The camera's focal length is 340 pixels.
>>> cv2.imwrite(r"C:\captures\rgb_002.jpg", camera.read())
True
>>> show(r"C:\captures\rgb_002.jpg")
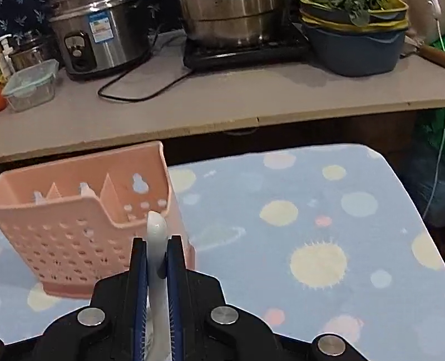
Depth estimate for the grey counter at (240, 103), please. 23.9 inches
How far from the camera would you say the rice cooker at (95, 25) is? 28.5 inches
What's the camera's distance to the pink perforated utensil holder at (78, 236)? 11.5 inches
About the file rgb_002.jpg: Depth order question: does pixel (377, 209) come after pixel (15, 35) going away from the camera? no
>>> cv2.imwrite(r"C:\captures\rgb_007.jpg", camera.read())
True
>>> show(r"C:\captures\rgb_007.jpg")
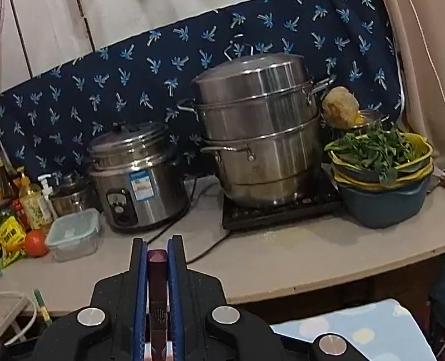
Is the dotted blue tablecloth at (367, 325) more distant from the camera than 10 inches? yes
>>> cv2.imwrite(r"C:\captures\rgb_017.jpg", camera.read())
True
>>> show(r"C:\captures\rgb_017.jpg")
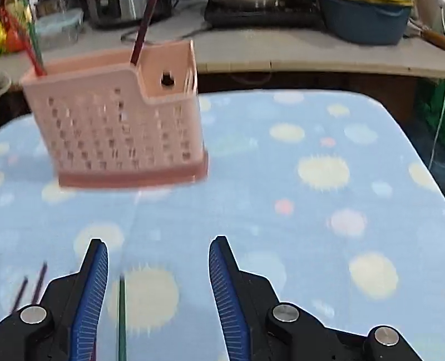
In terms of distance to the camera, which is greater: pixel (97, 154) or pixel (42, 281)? pixel (97, 154)
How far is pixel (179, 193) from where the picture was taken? 14.8 inches
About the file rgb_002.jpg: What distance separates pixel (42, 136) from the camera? 24.3 inches
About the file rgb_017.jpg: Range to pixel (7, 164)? 17.6 inches
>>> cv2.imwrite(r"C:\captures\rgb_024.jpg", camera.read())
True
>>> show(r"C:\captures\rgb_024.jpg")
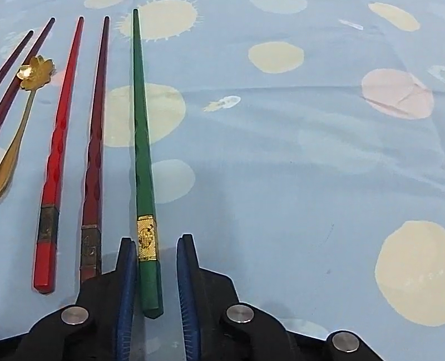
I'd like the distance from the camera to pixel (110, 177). 6.0 inches
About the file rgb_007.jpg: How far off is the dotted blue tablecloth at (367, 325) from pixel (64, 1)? 52.1 inches
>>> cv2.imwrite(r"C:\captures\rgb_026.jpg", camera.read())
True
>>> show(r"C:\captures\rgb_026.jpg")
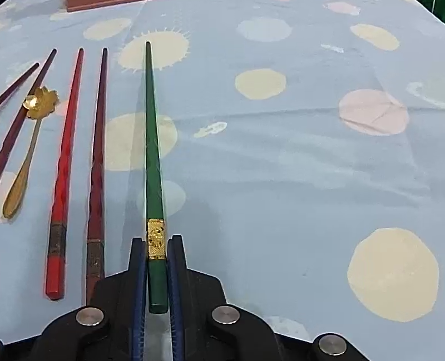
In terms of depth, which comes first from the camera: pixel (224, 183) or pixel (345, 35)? pixel (224, 183)
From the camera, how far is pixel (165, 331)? 5.0 inches
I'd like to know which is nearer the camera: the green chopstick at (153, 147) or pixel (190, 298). pixel (190, 298)
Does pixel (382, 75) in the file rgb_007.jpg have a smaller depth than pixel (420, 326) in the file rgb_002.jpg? no
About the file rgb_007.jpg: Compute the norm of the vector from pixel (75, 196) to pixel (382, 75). 40.5 inches
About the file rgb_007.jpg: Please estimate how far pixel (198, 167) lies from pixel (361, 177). 25.3 inches
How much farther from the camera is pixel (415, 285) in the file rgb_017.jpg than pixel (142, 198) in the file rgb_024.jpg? 4.6 inches
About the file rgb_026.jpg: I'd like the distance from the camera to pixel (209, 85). 9.1 inches
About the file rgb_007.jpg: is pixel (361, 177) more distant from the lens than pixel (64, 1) no
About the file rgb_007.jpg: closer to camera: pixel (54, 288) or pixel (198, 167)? pixel (54, 288)
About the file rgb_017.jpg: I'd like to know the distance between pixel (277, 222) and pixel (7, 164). 15.7 inches
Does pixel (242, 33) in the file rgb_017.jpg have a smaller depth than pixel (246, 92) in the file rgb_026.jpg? no
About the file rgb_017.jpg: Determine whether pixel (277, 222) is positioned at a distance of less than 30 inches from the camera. yes
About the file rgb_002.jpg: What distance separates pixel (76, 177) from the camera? 13.0 inches
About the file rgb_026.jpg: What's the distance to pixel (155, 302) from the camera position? 4.2 inches
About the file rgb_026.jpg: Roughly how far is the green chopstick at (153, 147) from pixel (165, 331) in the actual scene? 3.6 inches
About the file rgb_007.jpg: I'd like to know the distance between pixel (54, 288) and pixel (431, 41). 47.5 inches
